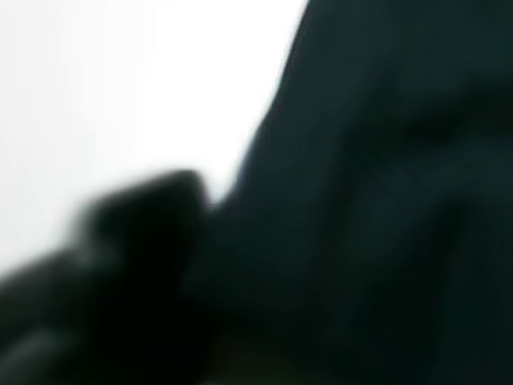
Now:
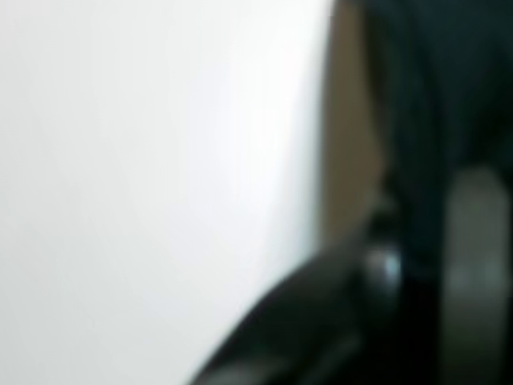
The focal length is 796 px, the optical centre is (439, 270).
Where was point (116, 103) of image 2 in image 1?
out of view
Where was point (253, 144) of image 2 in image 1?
[195, 50]
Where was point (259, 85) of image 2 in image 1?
out of view
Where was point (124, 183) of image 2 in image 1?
[3, 97]
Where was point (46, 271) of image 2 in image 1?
out of view
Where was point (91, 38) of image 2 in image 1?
out of view
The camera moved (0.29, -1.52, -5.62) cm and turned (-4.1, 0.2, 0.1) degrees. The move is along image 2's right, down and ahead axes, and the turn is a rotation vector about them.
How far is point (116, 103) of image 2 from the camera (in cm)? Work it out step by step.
Match in image 1: out of view, so can't triangulate
Depth ≈ 17.4 cm
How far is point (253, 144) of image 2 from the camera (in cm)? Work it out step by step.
Match in image 1: (195, 50)
Lens distortion: small
Without the rotation = (195, 50) rotated by (4.1, -0.2, -0.1) degrees = (186, -12)
Disparity in y = -12 - 144 = -156 px
Pixels from centre = -12 - 270 = -282 px
Depth = (focal length * move down - pixels from centre * move ahead) / disparity = (796 * (-1.52) - (-282) * (-5.62)) / (-156) = (-1209.92 - 1584.84) / (-156) = -2794.76 / (-156) = 17.9 cm
